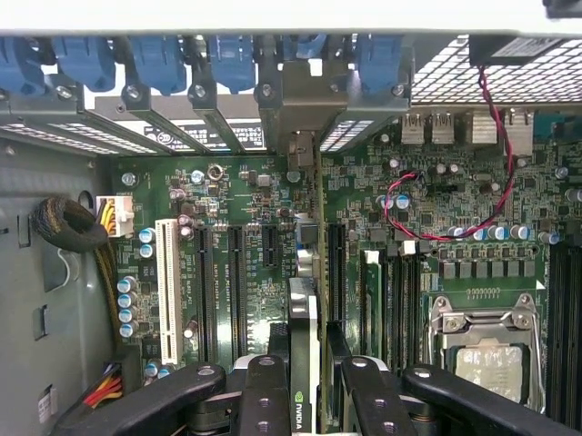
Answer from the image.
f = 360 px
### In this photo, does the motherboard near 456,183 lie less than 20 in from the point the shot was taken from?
yep

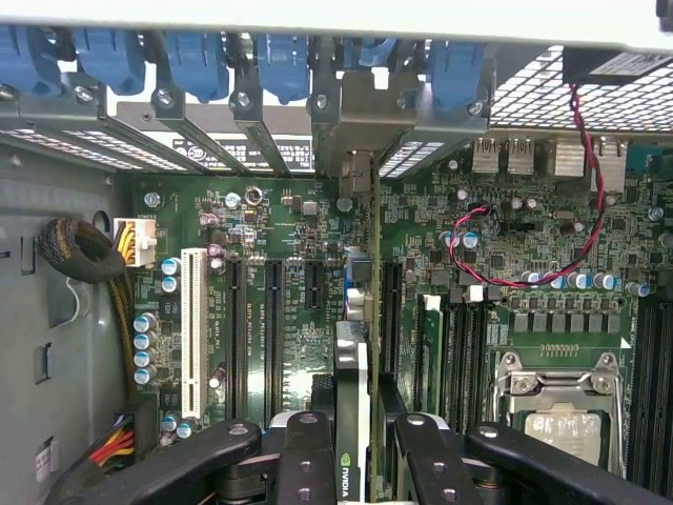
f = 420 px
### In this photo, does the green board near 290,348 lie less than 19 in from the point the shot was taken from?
yep

